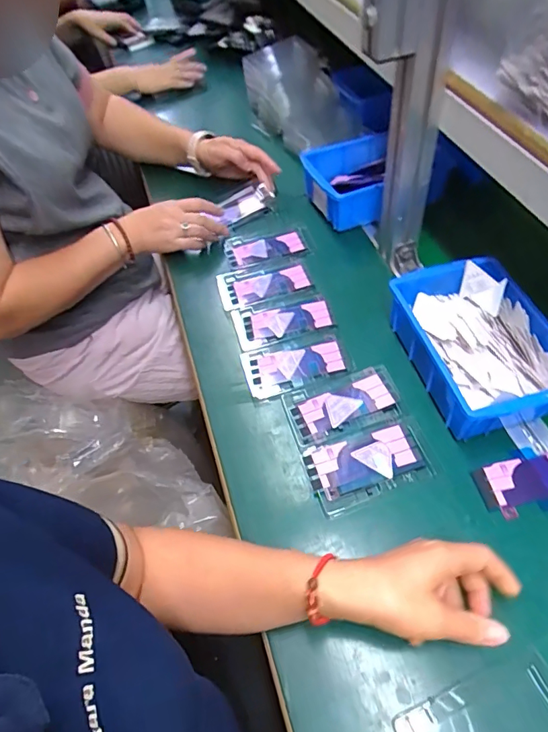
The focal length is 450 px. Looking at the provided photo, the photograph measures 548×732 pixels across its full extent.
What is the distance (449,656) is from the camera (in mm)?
347

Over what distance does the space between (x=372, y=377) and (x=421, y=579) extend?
24.6 cm

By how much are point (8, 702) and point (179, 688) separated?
141 millimetres

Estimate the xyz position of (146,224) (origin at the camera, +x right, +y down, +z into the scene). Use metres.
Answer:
(-0.191, -0.211, 0.700)

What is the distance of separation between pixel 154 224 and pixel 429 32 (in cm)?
42.3

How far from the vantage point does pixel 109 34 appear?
122.4 cm

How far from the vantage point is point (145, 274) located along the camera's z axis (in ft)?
2.751

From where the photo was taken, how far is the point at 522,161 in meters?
0.573

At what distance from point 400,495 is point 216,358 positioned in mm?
272

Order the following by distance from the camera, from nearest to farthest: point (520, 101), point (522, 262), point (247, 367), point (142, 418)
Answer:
point (520, 101)
point (247, 367)
point (522, 262)
point (142, 418)

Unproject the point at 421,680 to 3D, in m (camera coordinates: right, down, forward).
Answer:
(0.117, 0.250, 0.341)

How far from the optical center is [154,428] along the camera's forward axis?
3.077ft

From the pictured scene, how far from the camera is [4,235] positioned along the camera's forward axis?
62.0 cm

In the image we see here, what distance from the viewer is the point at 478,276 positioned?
1.739 feet

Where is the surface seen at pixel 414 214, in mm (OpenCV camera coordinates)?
(181, -192, 587)

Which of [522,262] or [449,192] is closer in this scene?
[449,192]

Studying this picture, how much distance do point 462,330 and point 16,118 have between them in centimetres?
61.5

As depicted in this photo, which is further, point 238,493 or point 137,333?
point 137,333

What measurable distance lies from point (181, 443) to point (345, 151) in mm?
686

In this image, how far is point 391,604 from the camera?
30.6 cm

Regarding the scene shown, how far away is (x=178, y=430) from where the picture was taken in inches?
40.81

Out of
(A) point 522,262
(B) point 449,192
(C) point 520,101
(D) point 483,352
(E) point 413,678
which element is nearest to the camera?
(E) point 413,678

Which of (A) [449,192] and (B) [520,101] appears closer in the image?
(B) [520,101]
